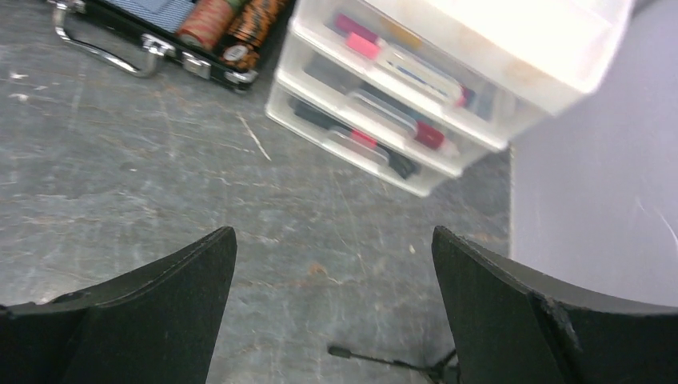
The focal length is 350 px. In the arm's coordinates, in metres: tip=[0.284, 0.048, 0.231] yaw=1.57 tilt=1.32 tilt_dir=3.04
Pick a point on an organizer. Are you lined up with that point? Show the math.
Organizer: at (335, 136)
Going straight down, the gripper lands at: (259, 295)
Offset right in the picture: about 0.068 m
Offset up in the picture: about 0.178 m
Picture right, in the arm's axes = (cos(yaw), sin(yaw)) = (cos(1.57), sin(1.57)) = (0.001, 1.000)
Picture up, in the arm's axes = (-sin(yaw), cos(yaw)) = (-1.000, 0.001)
Move = offset right * picture right + offset up * picture up = 0.068 * (0.001, 1.000) + 0.178 * (-1.000, 0.001) = (-0.178, 0.068) m
Target = tip + move = (0.284, 0.048) + (-0.178, 0.068) = (0.106, 0.116) m
Distance to move = sqrt((-0.178)^2 + 0.068^2) = 0.191 m
Lined up (within 0.02 m)? 0.191 >= 0.02, so no
